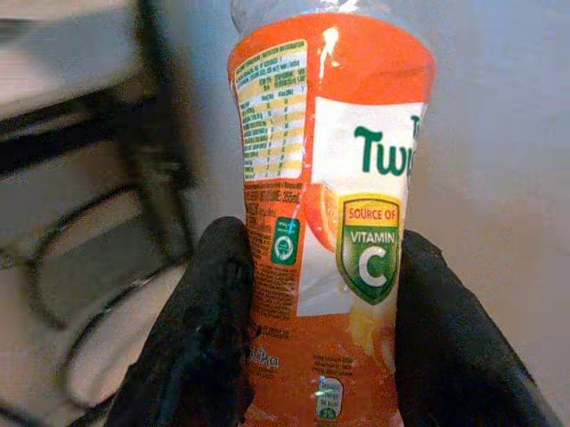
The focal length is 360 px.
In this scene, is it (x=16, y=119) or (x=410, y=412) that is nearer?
(x=410, y=412)

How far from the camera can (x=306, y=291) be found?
2.68 inches

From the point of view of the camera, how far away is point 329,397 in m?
0.07

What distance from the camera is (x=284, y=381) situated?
0.228 ft

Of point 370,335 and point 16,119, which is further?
point 16,119

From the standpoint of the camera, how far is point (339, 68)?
0.214ft

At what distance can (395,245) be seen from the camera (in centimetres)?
7.1

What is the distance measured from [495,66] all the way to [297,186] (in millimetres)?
138

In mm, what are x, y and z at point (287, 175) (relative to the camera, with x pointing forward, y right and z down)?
(69, 0, -6)

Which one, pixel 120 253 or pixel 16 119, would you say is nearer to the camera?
pixel 16 119

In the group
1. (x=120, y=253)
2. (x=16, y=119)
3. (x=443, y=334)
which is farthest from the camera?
(x=120, y=253)

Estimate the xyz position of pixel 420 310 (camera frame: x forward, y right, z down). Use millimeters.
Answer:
(69, 26, 19)

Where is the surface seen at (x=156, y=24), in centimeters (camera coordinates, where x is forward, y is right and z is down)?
(37.6, -13.5, -19.4)

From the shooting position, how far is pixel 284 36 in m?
0.07

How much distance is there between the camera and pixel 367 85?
66 mm

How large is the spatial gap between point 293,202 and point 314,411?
40mm

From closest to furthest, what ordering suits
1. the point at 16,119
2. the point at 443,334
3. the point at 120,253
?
the point at 443,334 → the point at 16,119 → the point at 120,253

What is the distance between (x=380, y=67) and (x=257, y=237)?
4.0cm

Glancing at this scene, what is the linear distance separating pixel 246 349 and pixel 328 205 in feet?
0.10

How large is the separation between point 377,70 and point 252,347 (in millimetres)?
59

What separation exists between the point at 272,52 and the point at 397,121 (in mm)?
27

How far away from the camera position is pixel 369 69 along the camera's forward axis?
66mm

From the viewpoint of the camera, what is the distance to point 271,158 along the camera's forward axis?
2.80 inches
